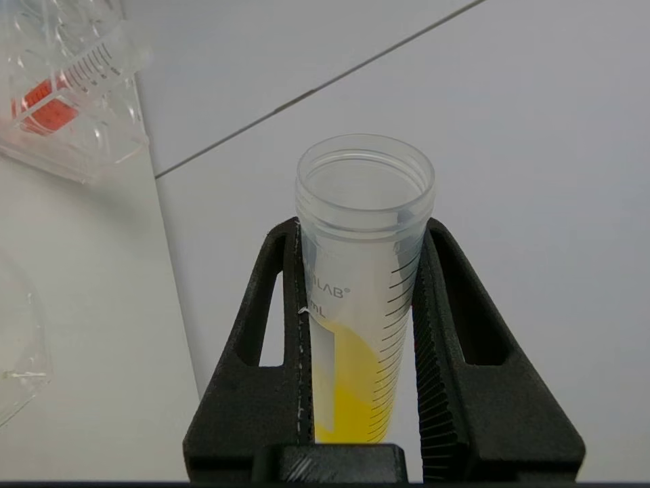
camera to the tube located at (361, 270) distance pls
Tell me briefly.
Approximately 0.110 metres.
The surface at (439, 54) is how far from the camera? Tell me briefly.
0.391 metres or so.
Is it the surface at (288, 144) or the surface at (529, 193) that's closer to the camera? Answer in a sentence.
It's the surface at (529, 193).
